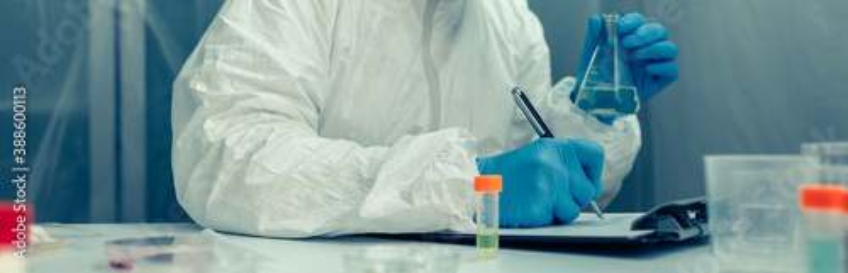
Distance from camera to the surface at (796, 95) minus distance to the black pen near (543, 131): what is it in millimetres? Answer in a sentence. Depth difference is 157 mm.
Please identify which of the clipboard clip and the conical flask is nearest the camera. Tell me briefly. The clipboard clip, I think.
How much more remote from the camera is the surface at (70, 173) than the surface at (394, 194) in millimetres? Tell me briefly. By about 311 mm.
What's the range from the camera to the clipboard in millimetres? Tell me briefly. About 700 mm.
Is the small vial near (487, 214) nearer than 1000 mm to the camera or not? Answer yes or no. Yes.
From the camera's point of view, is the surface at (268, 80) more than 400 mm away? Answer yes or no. Yes.
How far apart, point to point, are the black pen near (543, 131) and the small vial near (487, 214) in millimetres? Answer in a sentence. That's roughly 242 mm.
